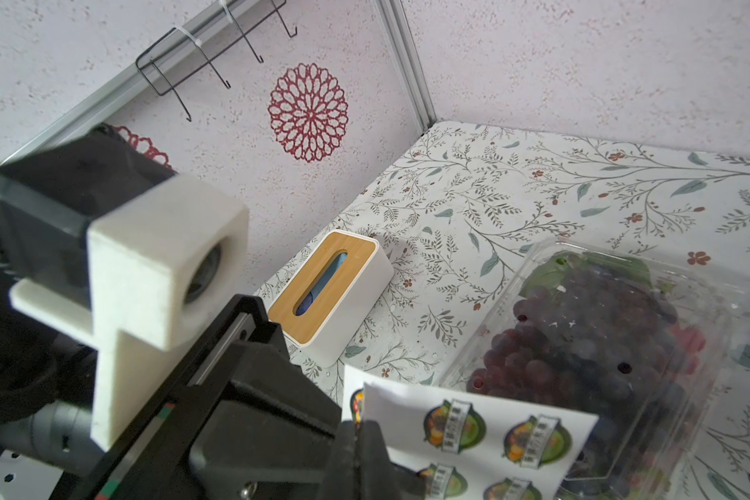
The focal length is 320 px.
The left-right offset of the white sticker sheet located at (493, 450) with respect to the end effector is 4.3 cm to the right.
